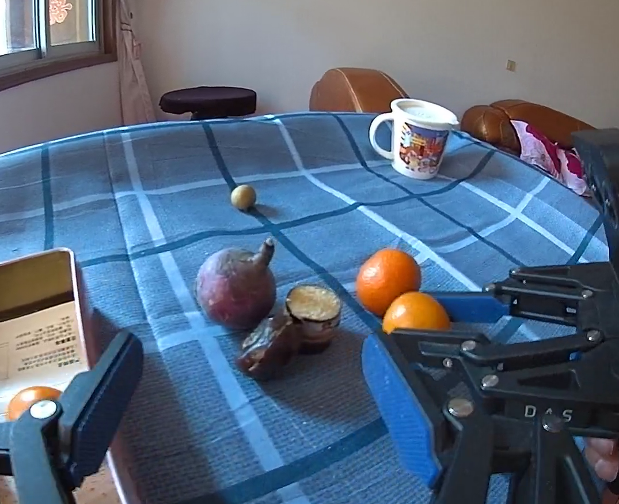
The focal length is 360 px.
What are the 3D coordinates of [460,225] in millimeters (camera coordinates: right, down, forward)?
(178, -29, 386)

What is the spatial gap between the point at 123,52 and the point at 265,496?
2.493 meters

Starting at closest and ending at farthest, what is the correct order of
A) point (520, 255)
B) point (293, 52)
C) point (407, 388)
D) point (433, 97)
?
point (407, 388)
point (520, 255)
point (293, 52)
point (433, 97)

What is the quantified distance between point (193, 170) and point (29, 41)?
166.0cm

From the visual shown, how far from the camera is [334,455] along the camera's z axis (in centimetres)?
15.3

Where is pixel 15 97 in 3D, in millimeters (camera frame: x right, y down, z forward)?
(-1202, -659, 985)

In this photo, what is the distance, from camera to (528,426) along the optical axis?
0.073 m

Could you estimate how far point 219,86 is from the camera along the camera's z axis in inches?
84.55

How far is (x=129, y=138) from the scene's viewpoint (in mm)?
367

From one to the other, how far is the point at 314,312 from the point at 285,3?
2.490m

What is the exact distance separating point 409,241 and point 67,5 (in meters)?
2.249

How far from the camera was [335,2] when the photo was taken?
1.996 meters

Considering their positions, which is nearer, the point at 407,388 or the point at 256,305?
the point at 407,388

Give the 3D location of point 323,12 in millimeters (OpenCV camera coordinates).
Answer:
(166, -1643, 2036)

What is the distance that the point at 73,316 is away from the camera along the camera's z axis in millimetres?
195

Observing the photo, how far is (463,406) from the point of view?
0.259ft

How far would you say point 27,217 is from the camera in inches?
10.78

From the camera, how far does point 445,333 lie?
0.161 meters

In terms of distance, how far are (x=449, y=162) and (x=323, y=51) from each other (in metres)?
2.105

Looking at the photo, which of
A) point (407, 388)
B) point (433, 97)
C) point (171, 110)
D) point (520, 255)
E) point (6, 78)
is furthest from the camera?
point (433, 97)

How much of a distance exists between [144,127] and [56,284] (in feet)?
0.873

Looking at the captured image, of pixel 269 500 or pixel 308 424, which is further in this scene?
pixel 308 424
